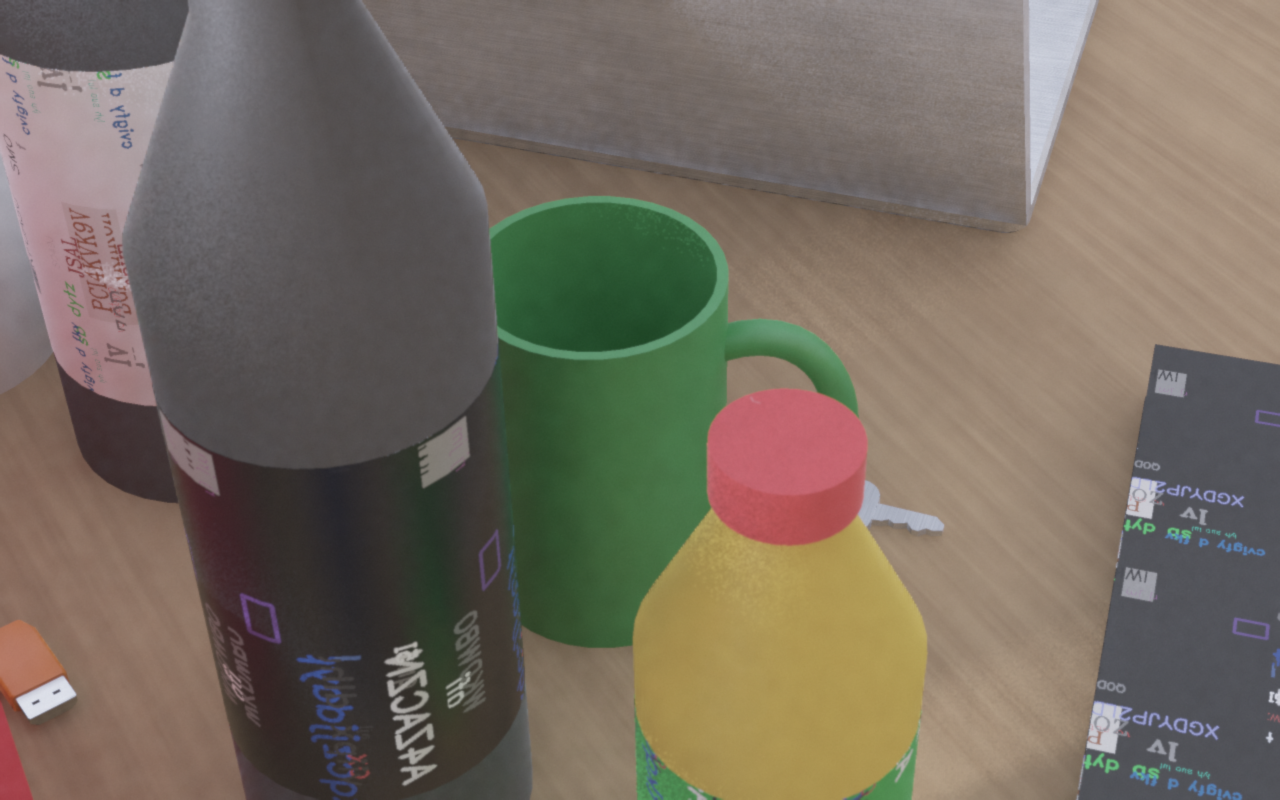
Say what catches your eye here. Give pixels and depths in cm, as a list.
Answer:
- bottle (779, 625): 39.3 cm

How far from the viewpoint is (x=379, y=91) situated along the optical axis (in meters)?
0.399

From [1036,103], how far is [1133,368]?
14.3 cm

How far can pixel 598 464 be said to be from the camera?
1.776ft

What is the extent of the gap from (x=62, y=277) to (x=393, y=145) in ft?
0.724

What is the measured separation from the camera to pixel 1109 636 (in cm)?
55.7

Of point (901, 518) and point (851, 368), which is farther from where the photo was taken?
point (851, 368)

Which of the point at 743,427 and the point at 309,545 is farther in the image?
the point at 309,545

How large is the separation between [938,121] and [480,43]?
158mm

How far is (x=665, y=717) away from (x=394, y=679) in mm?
86

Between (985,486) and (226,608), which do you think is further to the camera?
(985,486)

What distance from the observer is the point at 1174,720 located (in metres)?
0.535

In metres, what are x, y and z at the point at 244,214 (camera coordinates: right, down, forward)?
(-0.076, -0.036, 0.395)

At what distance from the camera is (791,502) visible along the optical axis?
377 millimetres

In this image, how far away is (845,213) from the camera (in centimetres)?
74.6

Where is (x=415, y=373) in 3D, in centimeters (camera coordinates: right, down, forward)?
(-4.6, -0.5, 42.0)

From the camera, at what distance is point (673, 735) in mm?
411

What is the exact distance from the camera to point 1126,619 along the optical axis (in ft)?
1.843
